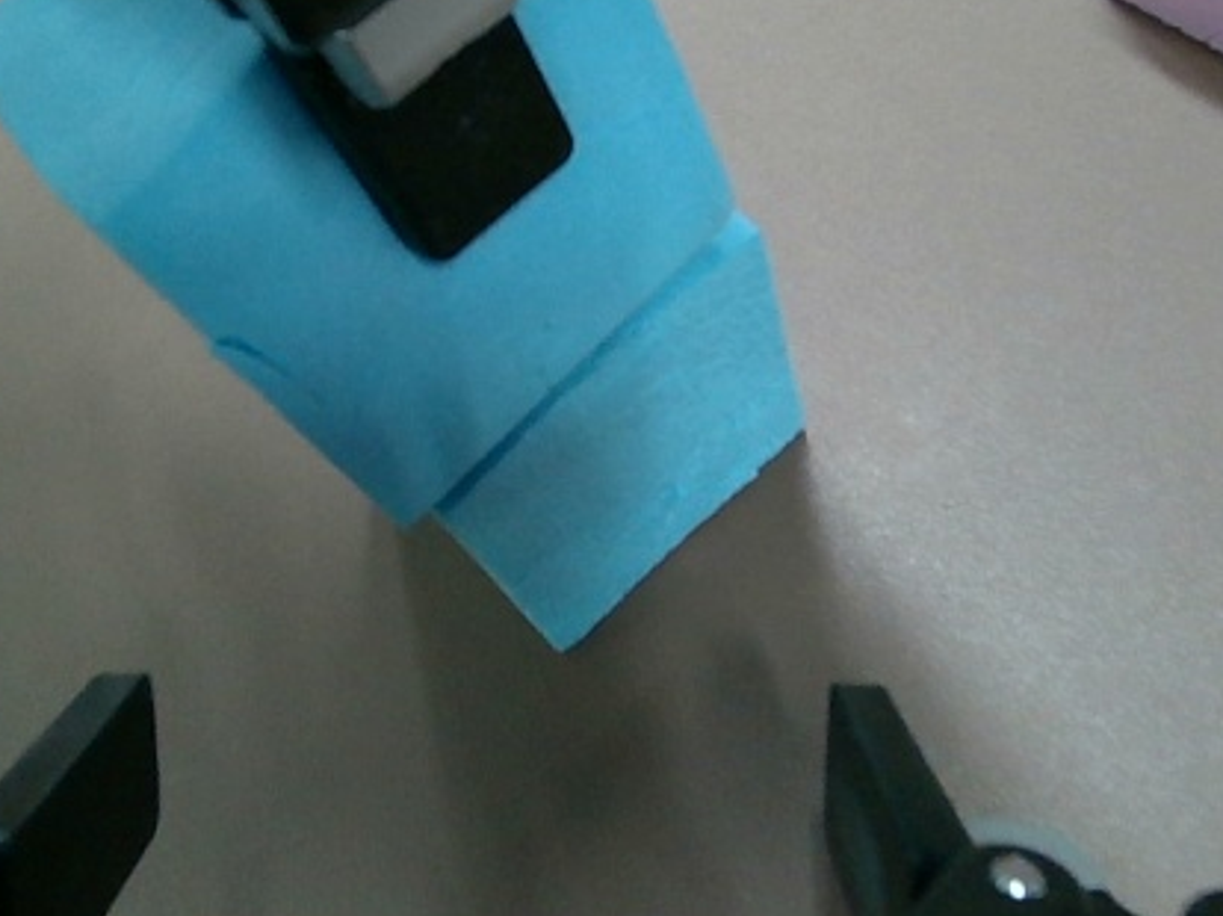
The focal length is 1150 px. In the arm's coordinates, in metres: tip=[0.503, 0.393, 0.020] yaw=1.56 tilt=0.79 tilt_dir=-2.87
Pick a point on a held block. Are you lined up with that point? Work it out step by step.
Held block: at (293, 214)
Where the gripper would land, going straight down: (560, 759)
Offset right in the image ≈ 0.006 m, ignoring height (the point only appears left of the landing spot because of the viewpoint)
Offset up in the image ≈ 0.024 m
Image right, in the arm's axes = (cos(yaw), sin(yaw)) = (cos(1.56), sin(1.56)) = (0.011, 1.000)
Image up, in the arm's axes = (-sin(yaw), cos(yaw)) = (-1.000, 0.011)
Move = offset right × image right + offset up × image up = 0.006 × (0.011, 1.000) + 0.024 × (-1.000, 0.011) = (-0.024, 0.006) m
Target = tip + move = (0.503, 0.393) + (-0.024, 0.006) = (0.479, 0.399) m
Distance to move = √((-0.024)² + 0.006²) = 0.025 m
Lined up (within 0.02 m)? 0.025 ≥ 0.02, so no
